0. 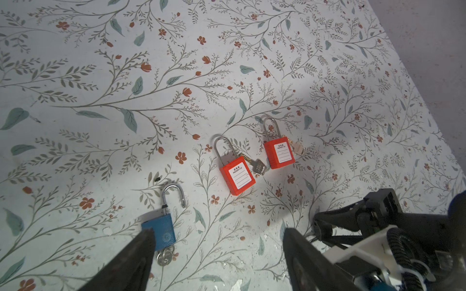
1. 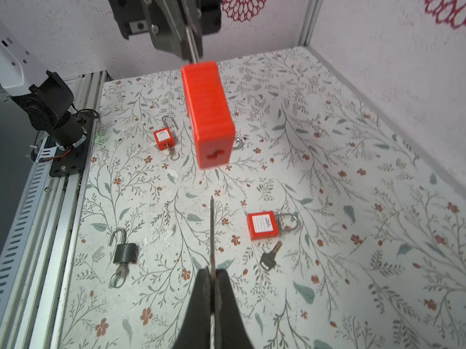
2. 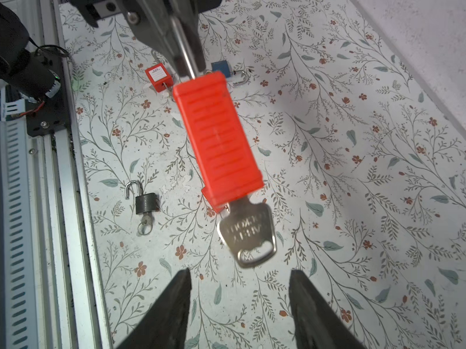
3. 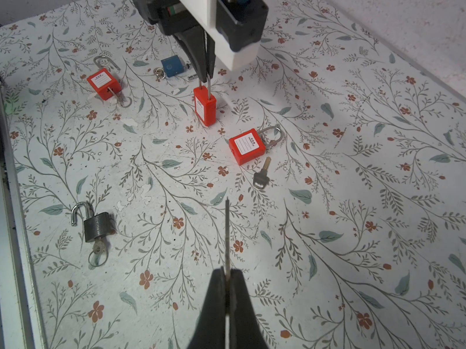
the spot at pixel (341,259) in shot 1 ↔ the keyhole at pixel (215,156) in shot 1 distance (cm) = 32
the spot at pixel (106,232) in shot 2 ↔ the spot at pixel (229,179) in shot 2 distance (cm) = 34
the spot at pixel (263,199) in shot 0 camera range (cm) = 27
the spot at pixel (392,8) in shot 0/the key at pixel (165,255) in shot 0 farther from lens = spot at pixel (392,8) in shot 0
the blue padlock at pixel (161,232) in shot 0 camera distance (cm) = 21
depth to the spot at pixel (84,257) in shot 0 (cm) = 19
